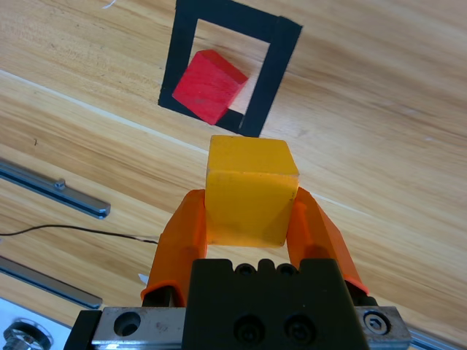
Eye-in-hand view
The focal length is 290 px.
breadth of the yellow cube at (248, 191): 3.9 cm
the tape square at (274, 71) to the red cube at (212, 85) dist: 5.9 cm
